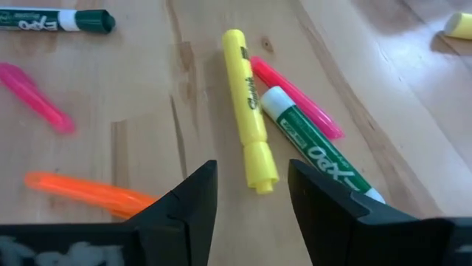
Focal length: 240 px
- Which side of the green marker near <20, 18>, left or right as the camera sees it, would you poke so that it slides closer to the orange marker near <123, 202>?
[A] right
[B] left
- B
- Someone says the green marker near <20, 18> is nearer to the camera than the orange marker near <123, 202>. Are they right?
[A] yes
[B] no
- B
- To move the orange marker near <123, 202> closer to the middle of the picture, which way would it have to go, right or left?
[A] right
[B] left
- A
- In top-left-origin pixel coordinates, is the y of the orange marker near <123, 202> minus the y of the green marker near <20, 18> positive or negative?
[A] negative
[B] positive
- B
